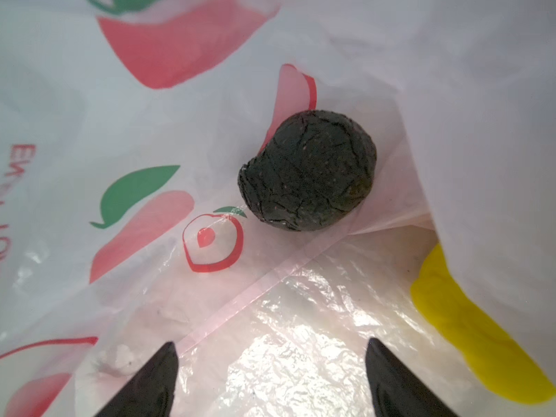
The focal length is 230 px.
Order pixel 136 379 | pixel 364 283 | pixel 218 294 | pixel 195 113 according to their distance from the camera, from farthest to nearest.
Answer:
pixel 195 113
pixel 218 294
pixel 364 283
pixel 136 379

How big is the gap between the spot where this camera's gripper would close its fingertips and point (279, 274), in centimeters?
7.1

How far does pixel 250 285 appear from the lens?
0.17 m

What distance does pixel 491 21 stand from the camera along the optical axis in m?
0.15

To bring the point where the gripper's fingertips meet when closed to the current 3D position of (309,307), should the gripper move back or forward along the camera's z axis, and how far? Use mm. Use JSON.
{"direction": "forward", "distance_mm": 64}

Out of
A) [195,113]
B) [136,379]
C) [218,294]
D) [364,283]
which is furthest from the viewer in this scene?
[195,113]

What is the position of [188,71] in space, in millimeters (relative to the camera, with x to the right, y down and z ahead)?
(-78, -110, 200)

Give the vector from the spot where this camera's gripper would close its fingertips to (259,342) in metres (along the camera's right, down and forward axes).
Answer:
(-0.009, 0.035, 0.069)

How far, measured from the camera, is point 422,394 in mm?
67

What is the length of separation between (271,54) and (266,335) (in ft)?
0.63

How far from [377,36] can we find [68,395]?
1.223 feet

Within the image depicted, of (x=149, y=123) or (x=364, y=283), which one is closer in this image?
(x=364, y=283)

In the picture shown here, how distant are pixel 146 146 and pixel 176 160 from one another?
1.39 inches

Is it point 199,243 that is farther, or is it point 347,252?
point 199,243

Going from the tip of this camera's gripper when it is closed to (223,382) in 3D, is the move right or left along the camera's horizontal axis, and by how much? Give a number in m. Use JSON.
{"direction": "left", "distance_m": 0.035}

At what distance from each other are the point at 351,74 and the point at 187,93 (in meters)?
0.13

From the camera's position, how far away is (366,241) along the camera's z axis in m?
0.15

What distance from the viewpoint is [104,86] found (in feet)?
0.73

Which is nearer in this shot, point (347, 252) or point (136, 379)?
point (136, 379)

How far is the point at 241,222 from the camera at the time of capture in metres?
0.17

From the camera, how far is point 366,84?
0.16 m

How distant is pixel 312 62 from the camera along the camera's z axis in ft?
0.57

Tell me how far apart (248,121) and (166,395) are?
0.527 ft

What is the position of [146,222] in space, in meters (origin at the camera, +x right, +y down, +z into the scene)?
(-0.114, 0.012, 0.194)

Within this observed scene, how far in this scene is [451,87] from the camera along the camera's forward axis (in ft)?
0.50

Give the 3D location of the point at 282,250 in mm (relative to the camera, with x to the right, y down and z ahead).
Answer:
(3, 28, 165)

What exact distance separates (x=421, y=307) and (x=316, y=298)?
0.198 feet
